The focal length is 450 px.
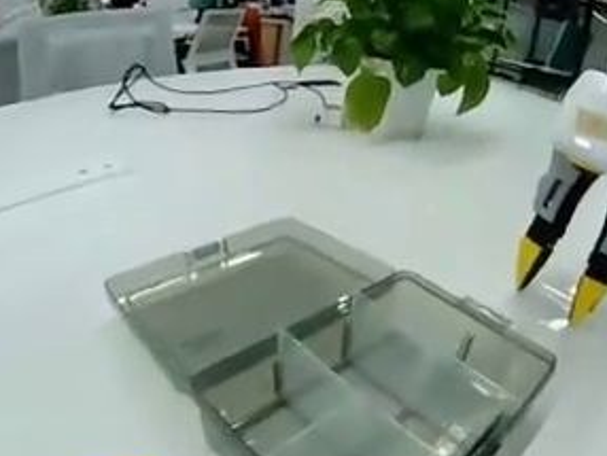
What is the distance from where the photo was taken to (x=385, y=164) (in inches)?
23.69

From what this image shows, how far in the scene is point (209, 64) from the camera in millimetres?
2883

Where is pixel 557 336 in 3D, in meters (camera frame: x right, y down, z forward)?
(0.196, 0.083, 0.300)

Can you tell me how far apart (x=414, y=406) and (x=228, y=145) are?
1.557 feet

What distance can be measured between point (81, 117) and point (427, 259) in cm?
67.1

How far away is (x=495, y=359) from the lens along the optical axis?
23.7 cm

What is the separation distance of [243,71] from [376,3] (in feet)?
2.107

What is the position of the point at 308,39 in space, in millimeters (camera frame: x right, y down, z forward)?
(-1, -296, 658)

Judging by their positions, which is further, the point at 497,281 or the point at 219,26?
the point at 219,26

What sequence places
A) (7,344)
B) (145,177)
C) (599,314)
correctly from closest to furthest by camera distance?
(7,344), (599,314), (145,177)

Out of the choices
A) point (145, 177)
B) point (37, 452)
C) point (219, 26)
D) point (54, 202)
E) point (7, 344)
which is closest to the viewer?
point (37, 452)

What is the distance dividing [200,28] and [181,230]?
2.651 m

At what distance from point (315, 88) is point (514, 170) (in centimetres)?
54.9

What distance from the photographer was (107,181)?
19.28 inches

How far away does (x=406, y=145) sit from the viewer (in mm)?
697

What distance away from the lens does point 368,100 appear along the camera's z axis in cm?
65.3

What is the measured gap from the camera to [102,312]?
29.2 centimetres

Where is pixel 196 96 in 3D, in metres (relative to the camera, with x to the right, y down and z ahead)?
(-0.228, -0.273, 0.886)

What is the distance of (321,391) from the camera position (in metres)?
0.206

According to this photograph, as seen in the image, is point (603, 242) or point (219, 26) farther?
point (219, 26)

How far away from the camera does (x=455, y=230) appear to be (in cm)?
44.5

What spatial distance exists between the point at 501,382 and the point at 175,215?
1.073 ft
